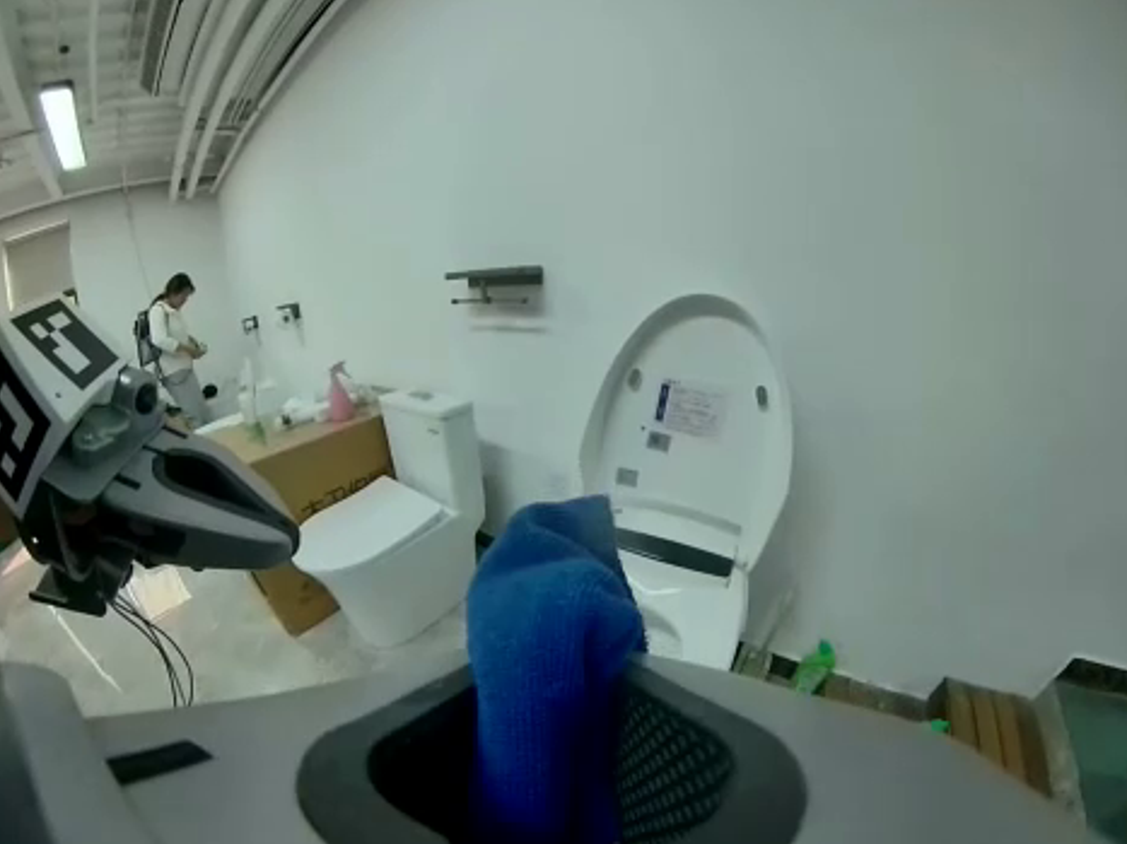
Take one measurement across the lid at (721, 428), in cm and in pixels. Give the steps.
Real size ≈ 41.8 cm
Edges: (603, 379), (791, 457)
Size in pixels = √((791 − 603)² + (457 − 379)²) = 204 px
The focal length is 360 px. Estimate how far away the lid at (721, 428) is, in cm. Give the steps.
Depth = focal length × real size / size in pixels = 360 × 41.8 / 204 = 73.8 cm
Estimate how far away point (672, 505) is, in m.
0.808
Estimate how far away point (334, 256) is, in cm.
145.2
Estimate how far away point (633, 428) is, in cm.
81.2
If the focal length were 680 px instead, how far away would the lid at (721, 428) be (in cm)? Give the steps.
Depth = focal length × real size / size in pixels = 680 × 41.8 / 204 = 139.3 cm
